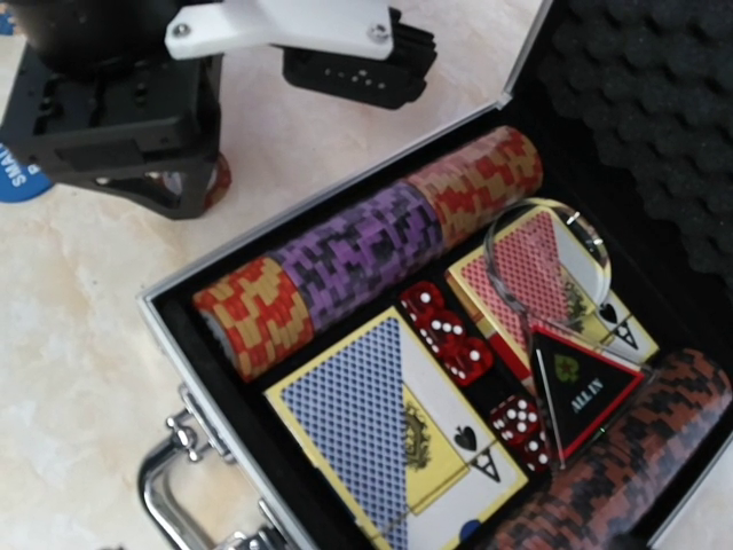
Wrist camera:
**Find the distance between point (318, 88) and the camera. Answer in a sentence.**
Seen from the camera, point (318, 88) lies at a depth of 20 cm.

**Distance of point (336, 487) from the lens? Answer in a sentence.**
The depth of point (336, 487) is 21 cm.

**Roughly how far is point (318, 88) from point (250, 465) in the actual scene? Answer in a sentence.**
Going straight from point (318, 88) to point (250, 465) covers 14 cm.

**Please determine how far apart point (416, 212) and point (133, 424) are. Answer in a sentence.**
The Euclidean distance from point (416, 212) to point (133, 424) measures 15 cm.

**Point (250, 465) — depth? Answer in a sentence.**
From the lens, point (250, 465) is about 20 cm away.

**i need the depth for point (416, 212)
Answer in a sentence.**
From the viewpoint of this photo, point (416, 212) is 24 cm away.

